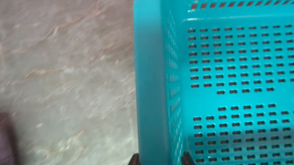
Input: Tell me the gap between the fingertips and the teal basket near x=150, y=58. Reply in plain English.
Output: The separation between the fingertips and the teal basket near x=150, y=58 measures 59 mm.
